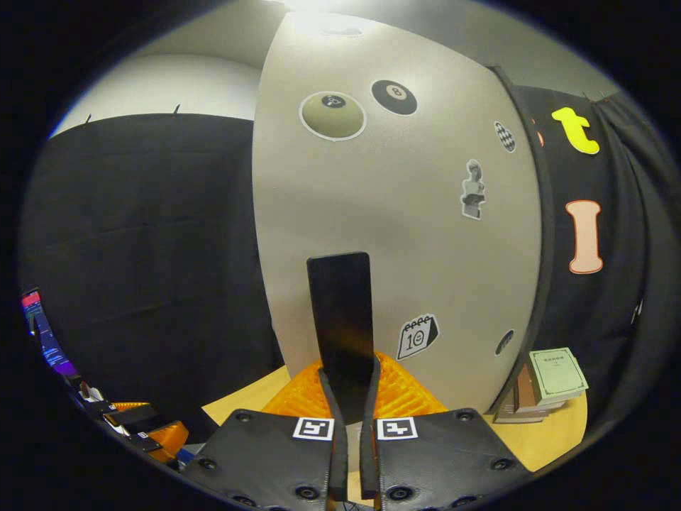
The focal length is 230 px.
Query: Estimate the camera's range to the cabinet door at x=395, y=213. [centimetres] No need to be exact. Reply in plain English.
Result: Looking through the camera, the cabinet door at x=395, y=213 is about 15 cm away.
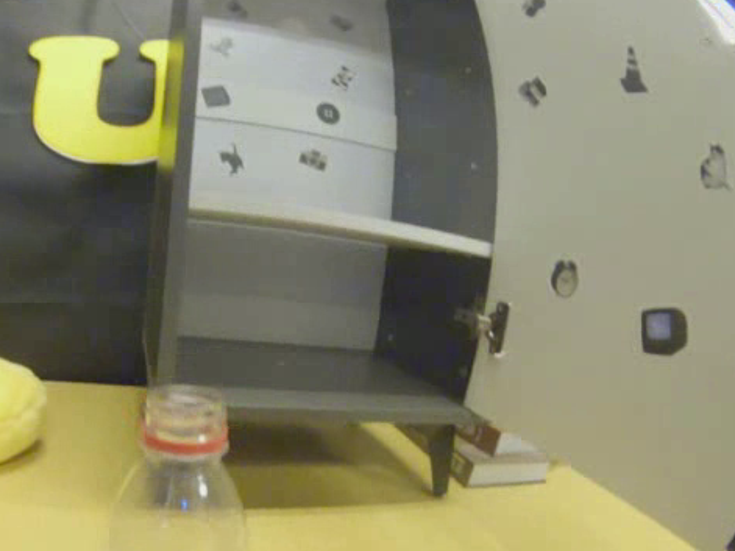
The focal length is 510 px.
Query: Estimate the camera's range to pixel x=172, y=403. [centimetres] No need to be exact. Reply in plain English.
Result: Looking through the camera, pixel x=172, y=403 is about 17 cm away.
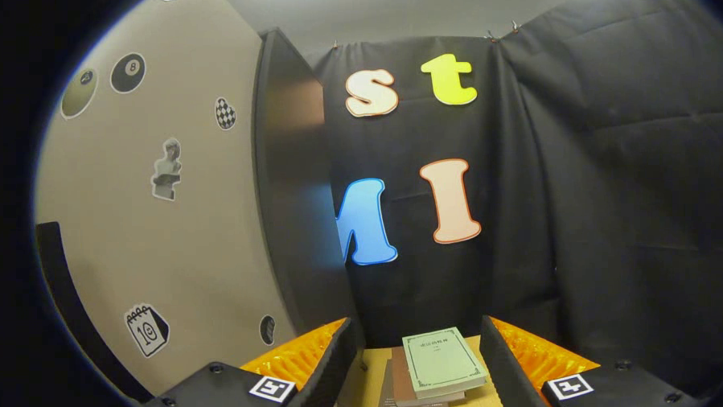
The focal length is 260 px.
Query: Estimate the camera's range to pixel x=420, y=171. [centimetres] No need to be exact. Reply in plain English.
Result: Looking through the camera, pixel x=420, y=171 is about 84 cm away.
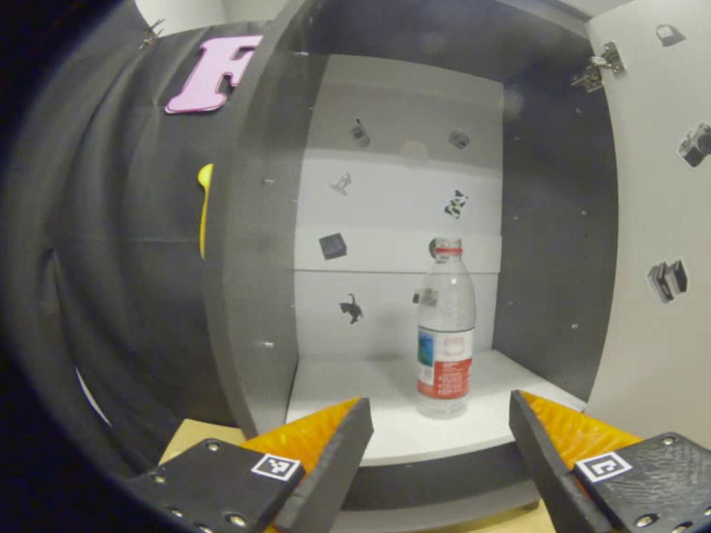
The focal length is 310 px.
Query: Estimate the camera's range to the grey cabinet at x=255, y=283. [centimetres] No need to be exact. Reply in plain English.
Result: Looking through the camera, the grey cabinet at x=255, y=283 is about 26 cm away.
